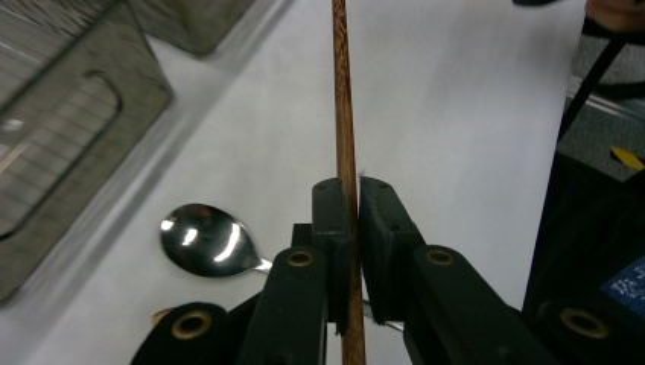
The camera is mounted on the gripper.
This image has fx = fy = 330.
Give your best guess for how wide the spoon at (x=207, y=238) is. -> 4.6 centimeters
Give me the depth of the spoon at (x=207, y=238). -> 17.3 centimeters
